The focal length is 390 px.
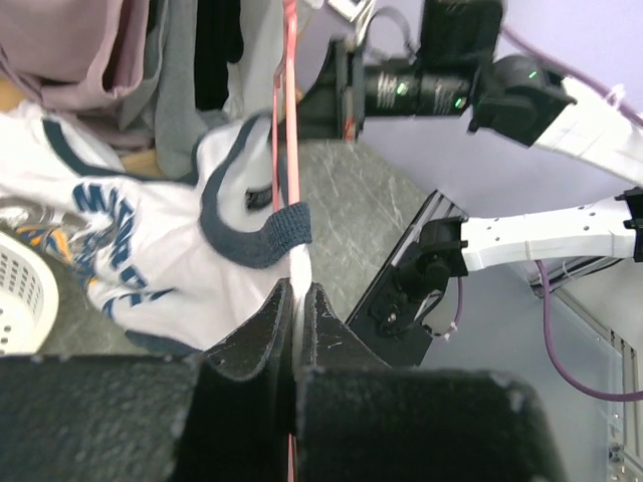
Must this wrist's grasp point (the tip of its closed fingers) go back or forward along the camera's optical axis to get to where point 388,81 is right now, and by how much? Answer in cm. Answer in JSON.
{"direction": "forward", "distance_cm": 23.7}

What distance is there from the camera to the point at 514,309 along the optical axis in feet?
2.533

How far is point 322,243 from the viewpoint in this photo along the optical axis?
0.642 m

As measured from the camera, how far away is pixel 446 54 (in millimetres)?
362

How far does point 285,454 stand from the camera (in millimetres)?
76

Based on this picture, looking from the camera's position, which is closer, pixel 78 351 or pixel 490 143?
pixel 78 351

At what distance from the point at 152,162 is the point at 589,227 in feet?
1.827

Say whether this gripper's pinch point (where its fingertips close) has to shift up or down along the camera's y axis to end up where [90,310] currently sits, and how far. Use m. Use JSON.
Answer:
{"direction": "down", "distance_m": 0.058}

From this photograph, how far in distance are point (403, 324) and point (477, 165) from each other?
0.388 m

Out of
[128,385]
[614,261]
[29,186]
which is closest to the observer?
[128,385]

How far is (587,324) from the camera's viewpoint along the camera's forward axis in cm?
85.7

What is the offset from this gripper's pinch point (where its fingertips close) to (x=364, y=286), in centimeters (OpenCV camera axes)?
(7.7, 5.2, 48.4)

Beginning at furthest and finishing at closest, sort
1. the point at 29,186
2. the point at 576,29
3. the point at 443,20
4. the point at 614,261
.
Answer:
the point at 614,261
the point at 576,29
the point at 29,186
the point at 443,20

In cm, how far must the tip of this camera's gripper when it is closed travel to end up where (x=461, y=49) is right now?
31.7

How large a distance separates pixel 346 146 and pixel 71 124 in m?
0.501

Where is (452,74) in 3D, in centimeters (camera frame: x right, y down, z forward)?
(12.9, -16.4, 37.9)

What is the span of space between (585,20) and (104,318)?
769 mm

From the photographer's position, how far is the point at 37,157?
15.19 inches

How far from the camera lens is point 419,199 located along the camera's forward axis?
825 mm

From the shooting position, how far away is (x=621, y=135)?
38.0 cm

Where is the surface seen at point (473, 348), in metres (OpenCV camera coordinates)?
(0.262, 0.180, 0.667)

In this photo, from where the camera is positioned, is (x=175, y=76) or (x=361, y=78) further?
(x=175, y=76)

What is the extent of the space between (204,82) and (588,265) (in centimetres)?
75.2

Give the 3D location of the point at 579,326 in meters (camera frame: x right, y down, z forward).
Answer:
(0.559, 0.180, 0.840)

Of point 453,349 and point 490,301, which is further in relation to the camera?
point 490,301

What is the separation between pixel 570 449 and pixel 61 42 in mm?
886

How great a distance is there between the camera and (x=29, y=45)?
369 millimetres
